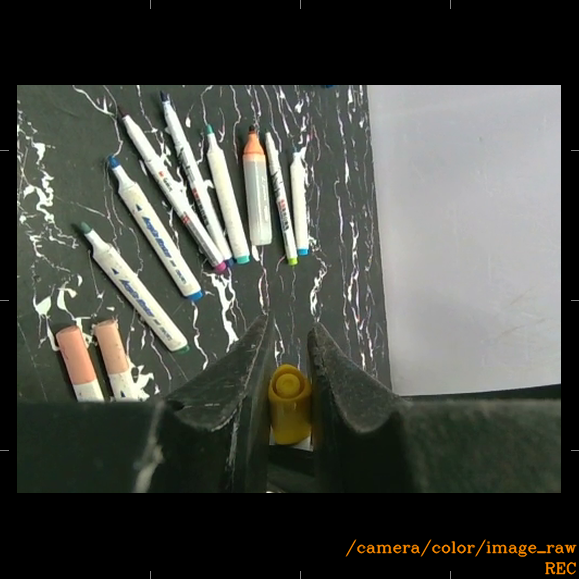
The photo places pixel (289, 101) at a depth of forty-four centimetres.
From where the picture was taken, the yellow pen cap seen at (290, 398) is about twelve centimetres away.
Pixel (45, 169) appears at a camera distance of twenty-two centimetres.
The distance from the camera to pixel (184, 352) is thirty-one centimetres.
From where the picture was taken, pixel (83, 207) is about twenty-four centimetres away.
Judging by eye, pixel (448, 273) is sixty-seven centimetres from the camera.
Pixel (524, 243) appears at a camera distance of sixty-one centimetres.
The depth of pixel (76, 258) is twenty-four centimetres.
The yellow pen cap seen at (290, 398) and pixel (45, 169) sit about nineteen centimetres from each other.
